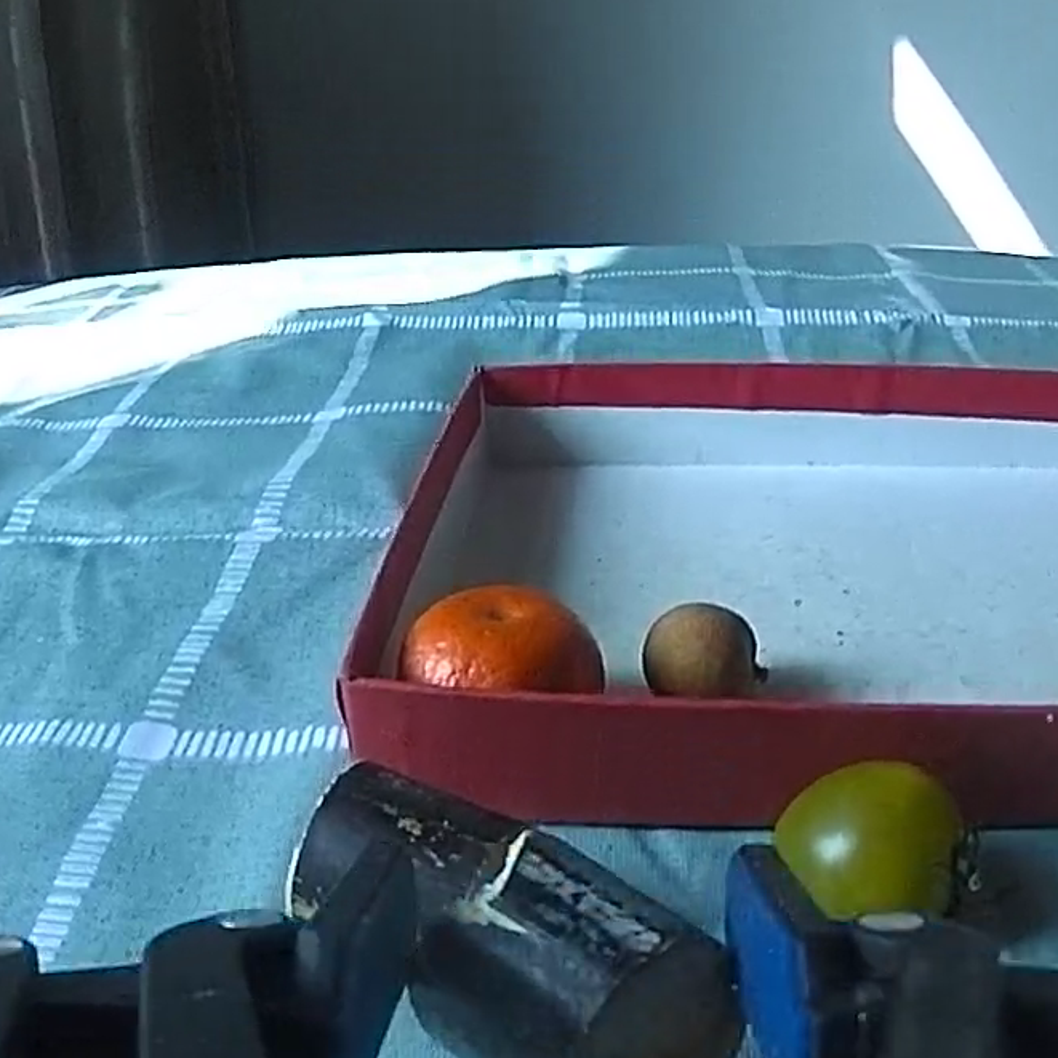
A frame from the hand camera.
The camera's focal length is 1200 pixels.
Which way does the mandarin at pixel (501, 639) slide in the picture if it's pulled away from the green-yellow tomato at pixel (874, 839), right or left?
Left.
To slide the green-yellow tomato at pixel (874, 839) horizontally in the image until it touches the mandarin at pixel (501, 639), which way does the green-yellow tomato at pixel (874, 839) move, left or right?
Left.
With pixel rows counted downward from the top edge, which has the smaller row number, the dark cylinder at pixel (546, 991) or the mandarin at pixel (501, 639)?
The mandarin.
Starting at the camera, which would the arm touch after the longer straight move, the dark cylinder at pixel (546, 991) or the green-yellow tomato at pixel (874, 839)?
The green-yellow tomato.
